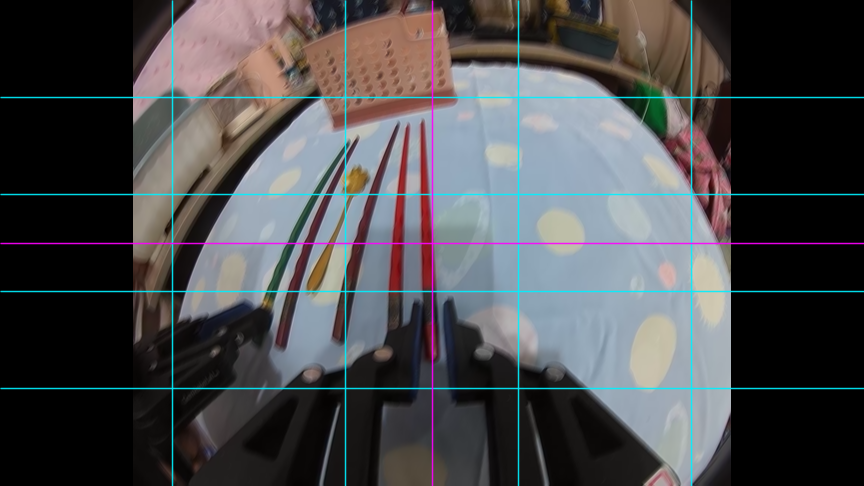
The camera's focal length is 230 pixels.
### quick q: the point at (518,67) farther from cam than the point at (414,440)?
yes

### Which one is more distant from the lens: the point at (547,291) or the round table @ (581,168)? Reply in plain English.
Comparing how far the point at (547,291) and the round table @ (581,168) are from the camera, the farther is the round table @ (581,168).

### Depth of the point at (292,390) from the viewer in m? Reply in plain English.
The camera is separated from the point at (292,390) by 0.051 m.

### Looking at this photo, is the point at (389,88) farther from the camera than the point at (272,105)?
no

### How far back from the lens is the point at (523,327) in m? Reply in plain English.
The distance from the camera to the point at (523,327) is 0.111 m.

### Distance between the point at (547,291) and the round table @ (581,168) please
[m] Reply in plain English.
The Euclidean distance from the point at (547,291) to the round table @ (581,168) measures 0.121 m.

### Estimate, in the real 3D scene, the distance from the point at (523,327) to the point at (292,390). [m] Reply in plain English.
The straight-line distance between the point at (523,327) and the point at (292,390) is 0.108 m.

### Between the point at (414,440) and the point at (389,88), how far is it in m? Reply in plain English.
Taking depth into account, the point at (389,88) and the point at (414,440) are 0.345 m apart.

